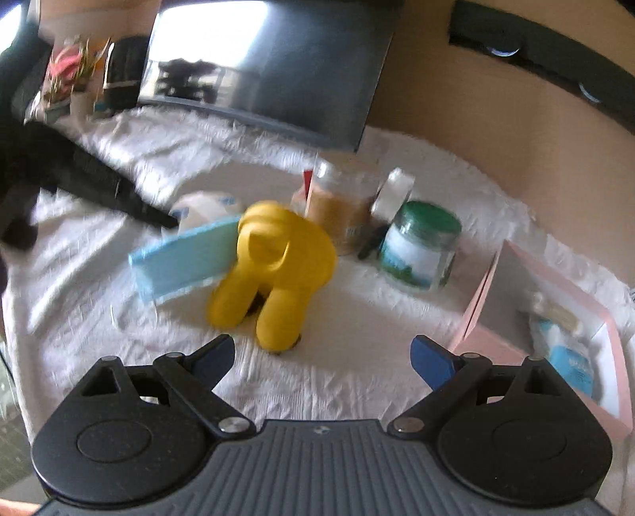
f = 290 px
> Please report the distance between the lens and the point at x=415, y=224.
27.2 centimeters, roughly.
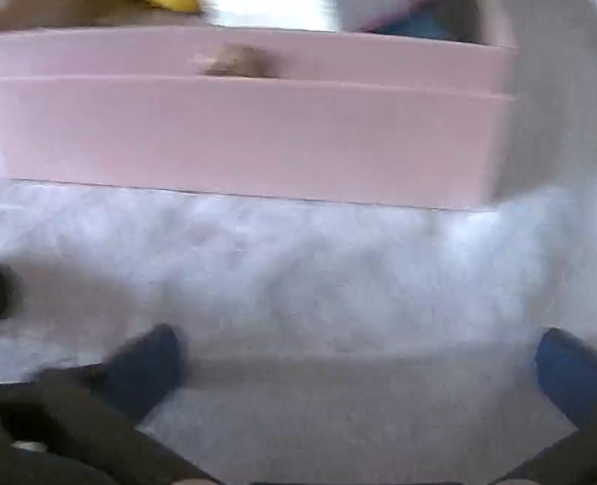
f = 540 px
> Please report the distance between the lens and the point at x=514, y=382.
15.7 centimeters, roughly.
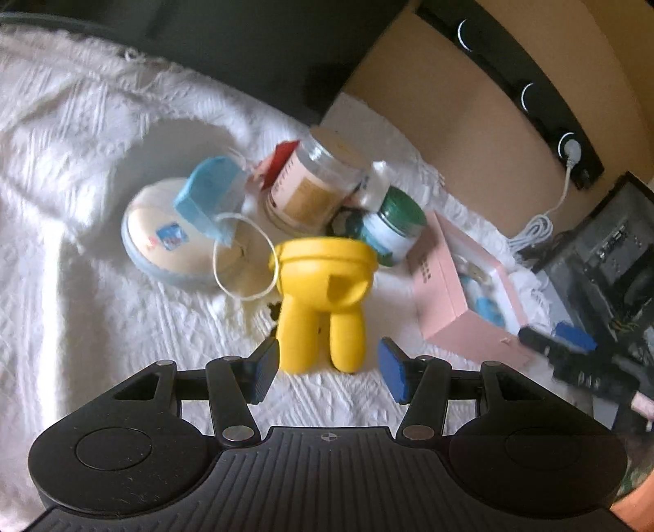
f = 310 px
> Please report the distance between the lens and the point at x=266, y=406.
18.8 centimeters, roughly.
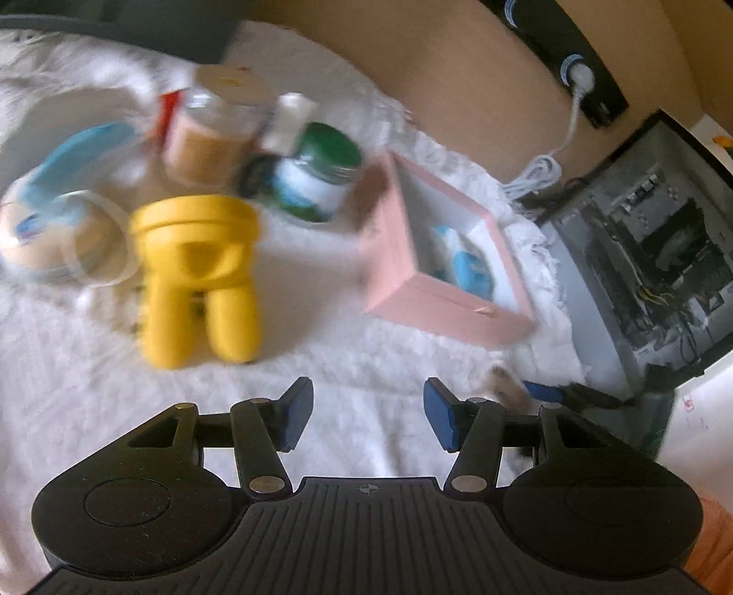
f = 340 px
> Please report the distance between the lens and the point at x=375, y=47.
35.1 centimeters, roughly.
